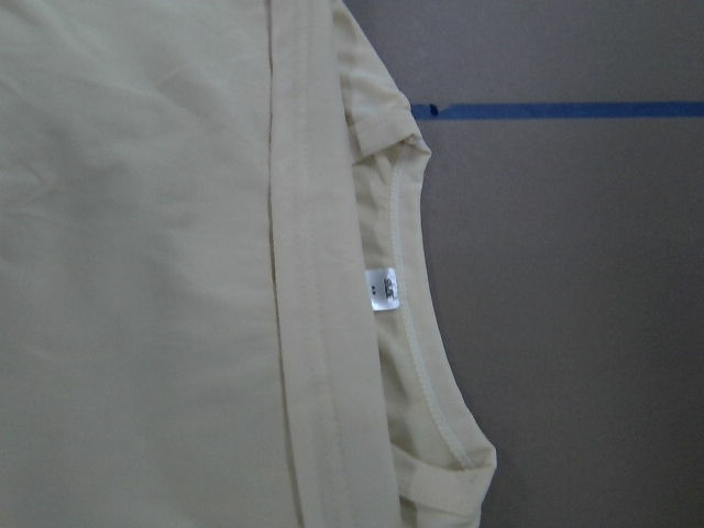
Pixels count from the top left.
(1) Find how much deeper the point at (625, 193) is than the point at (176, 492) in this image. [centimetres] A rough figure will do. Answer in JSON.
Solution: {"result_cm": 7}
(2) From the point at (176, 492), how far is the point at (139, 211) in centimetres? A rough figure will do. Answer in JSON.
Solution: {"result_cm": 12}
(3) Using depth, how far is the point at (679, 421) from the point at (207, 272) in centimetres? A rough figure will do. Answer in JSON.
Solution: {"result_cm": 23}
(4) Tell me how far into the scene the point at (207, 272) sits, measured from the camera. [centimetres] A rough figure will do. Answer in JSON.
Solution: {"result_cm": 23}
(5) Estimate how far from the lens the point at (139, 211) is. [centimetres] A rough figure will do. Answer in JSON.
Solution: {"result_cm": 24}
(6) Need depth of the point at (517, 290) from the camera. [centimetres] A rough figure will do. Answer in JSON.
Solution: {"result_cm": 25}
